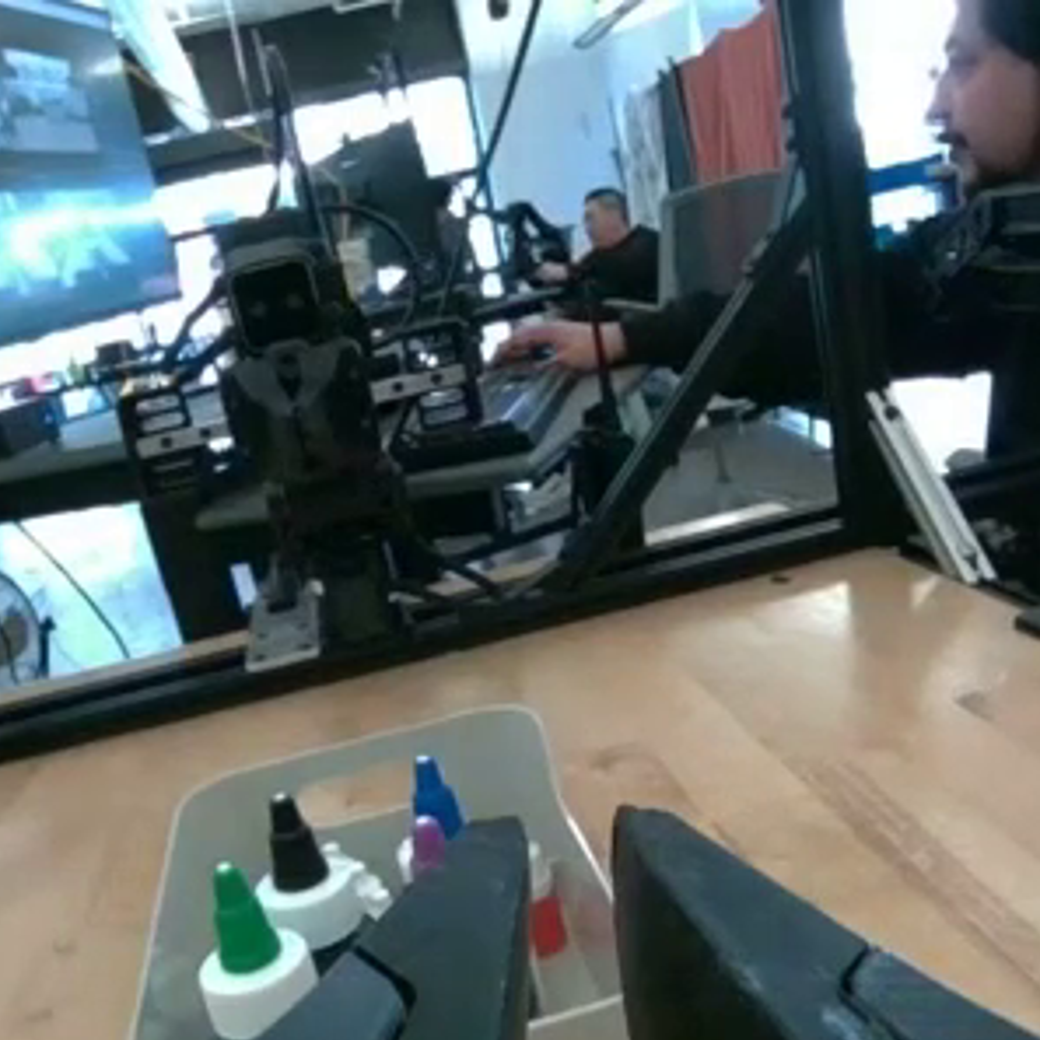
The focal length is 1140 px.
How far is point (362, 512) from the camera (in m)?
0.747
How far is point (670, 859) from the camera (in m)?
0.092
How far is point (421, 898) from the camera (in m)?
0.085
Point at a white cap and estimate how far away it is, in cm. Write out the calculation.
Position in the image: (246, 999)
Opposite edges: (204, 1005), (313, 968)
Apparent size = √((313 − 204)² + (1005 − 968)²) = 115 px
Actual size ≈ 2.7 cm
Depth = focal length × actual size ÷ apparent size = 1140 × 2.7 ÷ 115 = 26.8 cm
